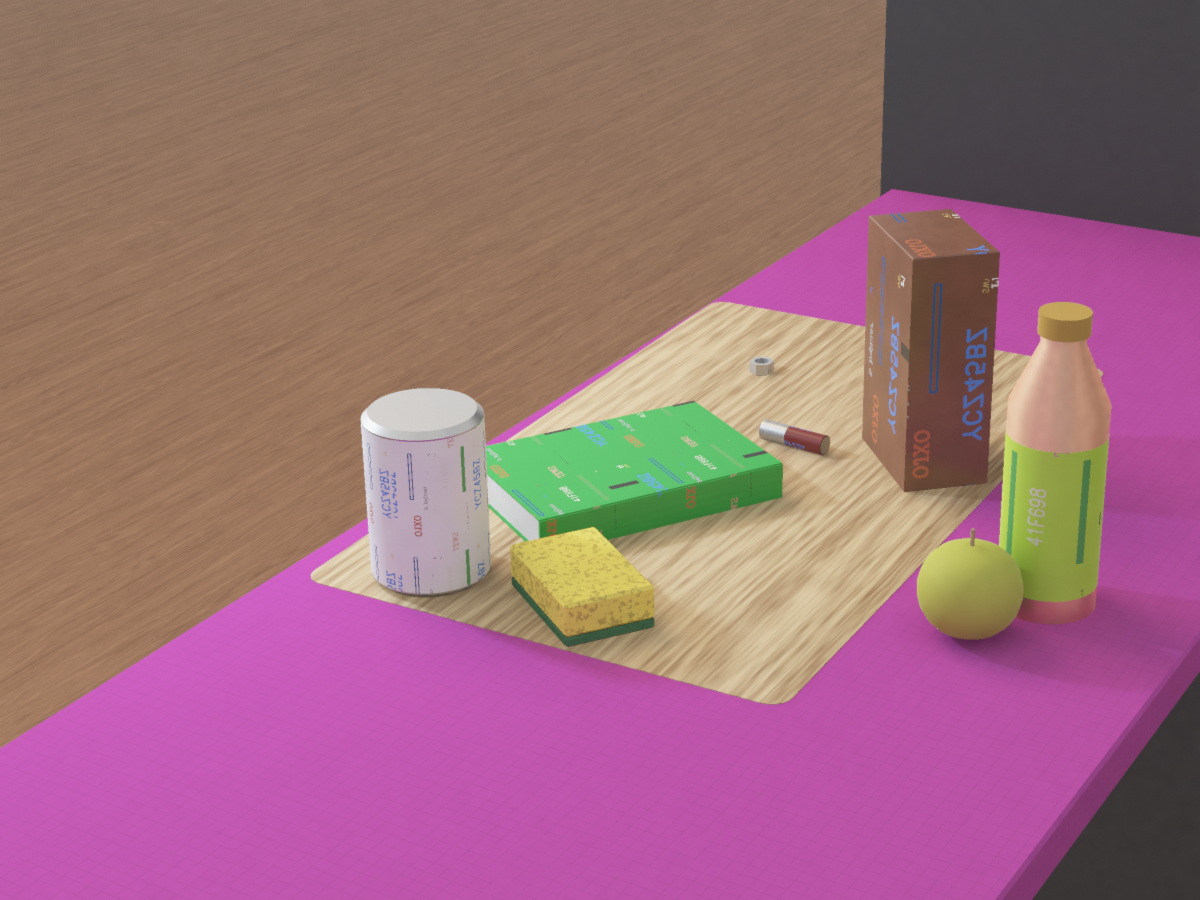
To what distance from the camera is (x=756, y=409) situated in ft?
5.236

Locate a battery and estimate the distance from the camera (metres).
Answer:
[794,437], 1.524 metres

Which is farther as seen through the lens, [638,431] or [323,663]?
[638,431]

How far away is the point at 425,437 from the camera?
1297 millimetres

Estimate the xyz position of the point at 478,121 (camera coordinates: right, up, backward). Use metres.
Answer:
(-0.278, 0.752, -5.071)

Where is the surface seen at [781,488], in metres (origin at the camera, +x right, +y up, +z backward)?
(0.119, -0.025, -1.458)

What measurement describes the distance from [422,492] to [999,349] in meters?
0.571

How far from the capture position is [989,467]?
58.94 inches

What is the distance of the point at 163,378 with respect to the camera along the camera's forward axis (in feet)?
12.094

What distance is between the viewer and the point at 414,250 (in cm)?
425.5

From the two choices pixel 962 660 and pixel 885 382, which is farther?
pixel 885 382

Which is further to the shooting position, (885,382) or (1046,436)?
(885,382)

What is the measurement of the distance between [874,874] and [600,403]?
0.604 m

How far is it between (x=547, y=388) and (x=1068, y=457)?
2387mm

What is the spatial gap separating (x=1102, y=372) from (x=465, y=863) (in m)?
0.756

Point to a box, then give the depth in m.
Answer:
(929, 348), 1.424 m

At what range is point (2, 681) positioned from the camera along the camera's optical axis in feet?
9.111

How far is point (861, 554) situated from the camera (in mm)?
1383

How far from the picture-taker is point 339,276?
13.544 feet
